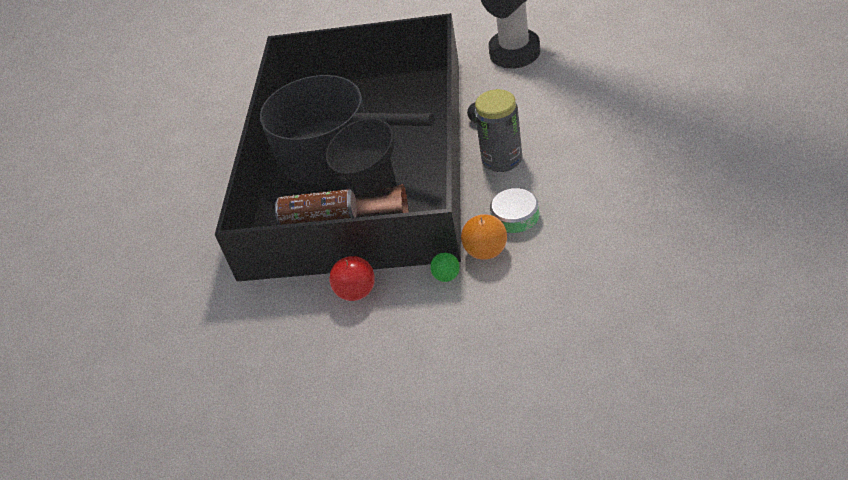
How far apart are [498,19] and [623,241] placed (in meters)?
0.605

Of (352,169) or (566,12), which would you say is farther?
(566,12)

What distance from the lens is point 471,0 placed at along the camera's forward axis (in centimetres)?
205.0

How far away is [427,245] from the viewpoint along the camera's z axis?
1439 mm

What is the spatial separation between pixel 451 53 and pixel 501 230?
0.451 meters

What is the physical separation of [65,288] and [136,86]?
63.2 centimetres

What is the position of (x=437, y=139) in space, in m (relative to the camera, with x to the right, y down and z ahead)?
(0.027, -0.200, 1.701)

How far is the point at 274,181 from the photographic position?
1.689 metres

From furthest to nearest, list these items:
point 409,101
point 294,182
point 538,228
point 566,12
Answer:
point 566,12 > point 409,101 > point 294,182 > point 538,228

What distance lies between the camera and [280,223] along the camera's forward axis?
148.1 centimetres

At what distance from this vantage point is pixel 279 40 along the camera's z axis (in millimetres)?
1846

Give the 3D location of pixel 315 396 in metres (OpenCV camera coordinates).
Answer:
(-0.167, 0.241, 1.318)

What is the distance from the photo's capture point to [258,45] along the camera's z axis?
81.02 inches

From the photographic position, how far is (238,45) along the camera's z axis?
2072 mm

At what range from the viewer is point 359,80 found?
1.885 metres

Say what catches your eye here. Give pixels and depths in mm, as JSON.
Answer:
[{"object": "can", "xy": [316, 207], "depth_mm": 1462}, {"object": "pot", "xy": [316, 117], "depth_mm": 1783}]

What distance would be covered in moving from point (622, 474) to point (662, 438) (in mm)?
79

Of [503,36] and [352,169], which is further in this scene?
[503,36]
